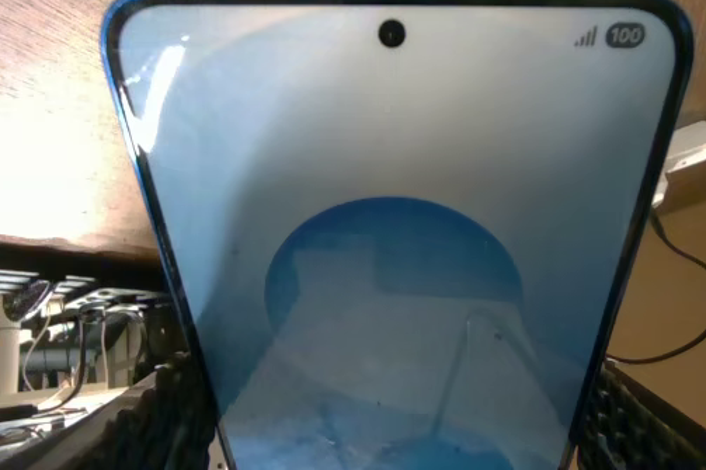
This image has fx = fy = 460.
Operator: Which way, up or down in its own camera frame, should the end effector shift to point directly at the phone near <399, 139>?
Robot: I'd say up.
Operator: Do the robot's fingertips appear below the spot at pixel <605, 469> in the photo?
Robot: No.
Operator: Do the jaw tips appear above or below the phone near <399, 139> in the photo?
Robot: In the photo, the jaw tips are below the phone near <399, 139>.
